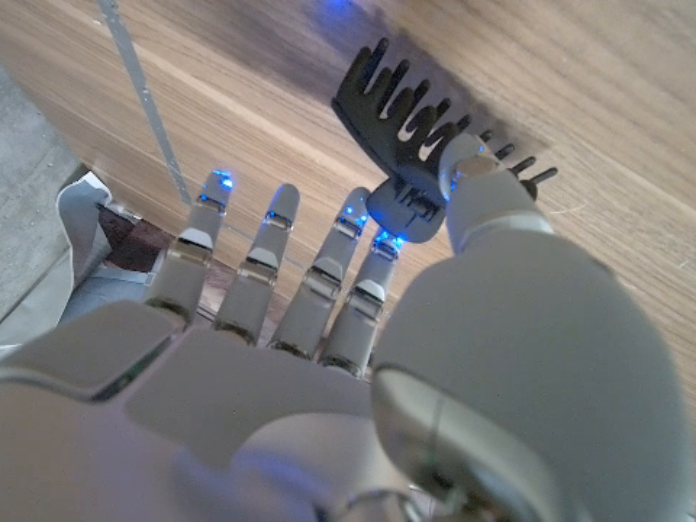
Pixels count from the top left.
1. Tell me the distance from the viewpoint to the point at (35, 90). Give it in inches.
14.0 in.
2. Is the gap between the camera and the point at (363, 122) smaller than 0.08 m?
no
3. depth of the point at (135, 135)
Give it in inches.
Roughly 13.7 in.
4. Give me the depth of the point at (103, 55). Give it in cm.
The depth is 25.1 cm.
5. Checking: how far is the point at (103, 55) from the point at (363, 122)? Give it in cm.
approx 25.6 cm
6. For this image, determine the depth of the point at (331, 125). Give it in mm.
Maybe 220 mm.
